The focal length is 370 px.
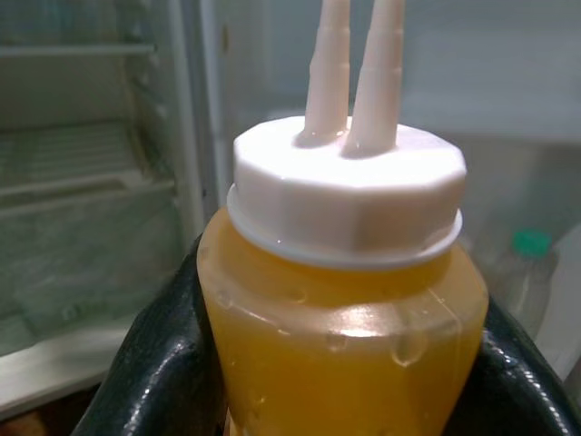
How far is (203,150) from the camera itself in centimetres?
40.2

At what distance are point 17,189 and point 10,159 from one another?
101mm

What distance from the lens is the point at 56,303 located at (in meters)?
0.52

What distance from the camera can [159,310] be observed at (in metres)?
0.06

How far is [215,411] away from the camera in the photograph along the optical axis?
0.06 m

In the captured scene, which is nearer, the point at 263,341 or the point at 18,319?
the point at 263,341

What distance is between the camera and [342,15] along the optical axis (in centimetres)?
6.0

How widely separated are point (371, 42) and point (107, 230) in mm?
512

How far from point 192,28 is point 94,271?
362 millimetres

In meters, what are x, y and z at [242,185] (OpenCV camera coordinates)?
(-0.008, -0.005, 0.062)

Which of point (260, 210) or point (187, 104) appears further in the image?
point (187, 104)

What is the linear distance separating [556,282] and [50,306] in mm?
611

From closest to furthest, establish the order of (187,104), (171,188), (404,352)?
(404,352) → (187,104) → (171,188)

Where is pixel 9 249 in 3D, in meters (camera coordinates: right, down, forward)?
(-0.352, 0.044, 0.457)

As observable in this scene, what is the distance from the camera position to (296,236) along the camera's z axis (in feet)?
0.19

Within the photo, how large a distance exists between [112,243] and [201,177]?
19.4 cm

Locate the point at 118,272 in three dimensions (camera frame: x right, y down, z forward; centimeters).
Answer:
(-25.2, 8.6, 53.5)

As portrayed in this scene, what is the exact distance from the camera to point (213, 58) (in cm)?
29.2

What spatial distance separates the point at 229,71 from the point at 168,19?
8.4 cm

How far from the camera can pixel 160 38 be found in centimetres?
37.4

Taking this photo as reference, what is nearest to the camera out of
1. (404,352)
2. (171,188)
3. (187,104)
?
(404,352)

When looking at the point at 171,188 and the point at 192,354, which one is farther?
the point at 171,188

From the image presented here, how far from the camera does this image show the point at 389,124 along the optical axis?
2.36 inches
